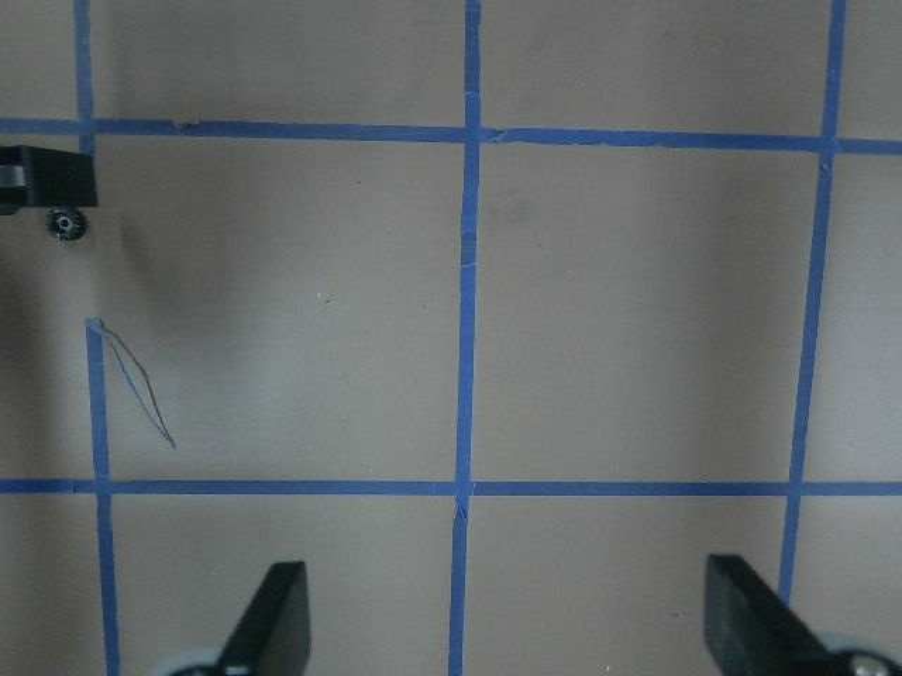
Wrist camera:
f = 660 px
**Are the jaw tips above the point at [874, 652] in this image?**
yes

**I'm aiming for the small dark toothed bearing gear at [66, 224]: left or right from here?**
left

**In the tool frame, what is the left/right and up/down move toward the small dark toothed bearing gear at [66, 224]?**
259 millimetres to the left and 101 millimetres up

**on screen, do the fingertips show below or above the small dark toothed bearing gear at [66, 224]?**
below

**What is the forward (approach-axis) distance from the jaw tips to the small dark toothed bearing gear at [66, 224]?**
about 268 millimetres

